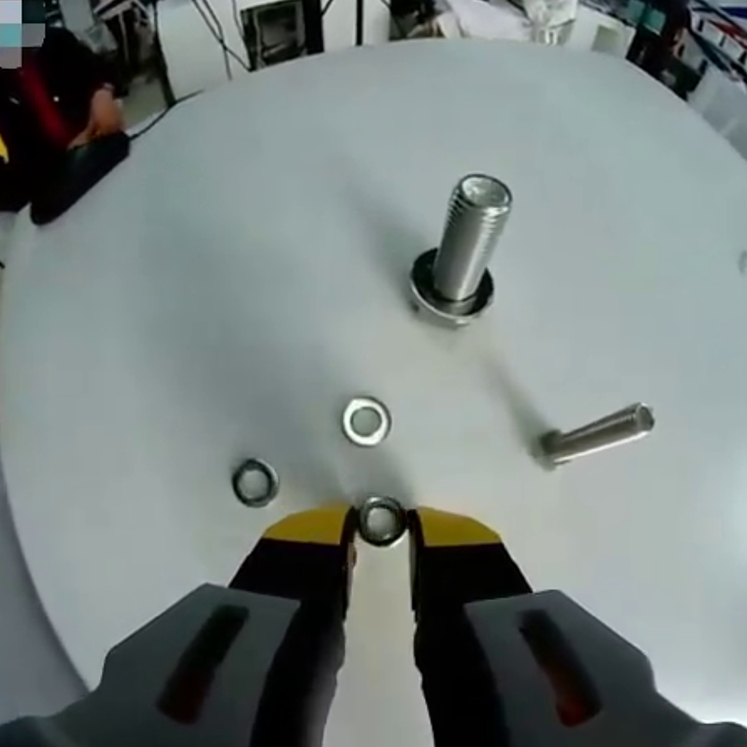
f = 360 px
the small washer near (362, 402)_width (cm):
1.9
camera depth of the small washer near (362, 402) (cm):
13.9
